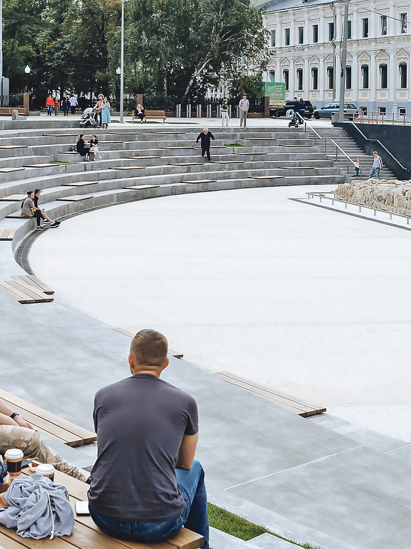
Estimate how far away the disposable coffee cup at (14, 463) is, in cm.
501.2
